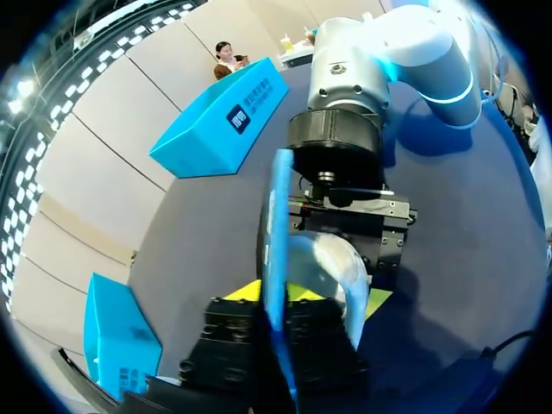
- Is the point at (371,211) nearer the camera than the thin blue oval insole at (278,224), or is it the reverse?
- The thin blue oval insole at (278,224).
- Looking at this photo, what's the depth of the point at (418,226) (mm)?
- Approximately 163 mm.
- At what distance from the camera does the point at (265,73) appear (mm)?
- Approximately 401 mm.
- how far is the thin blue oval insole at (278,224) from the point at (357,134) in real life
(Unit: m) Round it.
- Approximately 0.07 m.
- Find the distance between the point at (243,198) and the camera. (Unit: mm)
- Approximately 328 mm.
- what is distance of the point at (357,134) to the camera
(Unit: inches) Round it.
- Approximately 4 in.
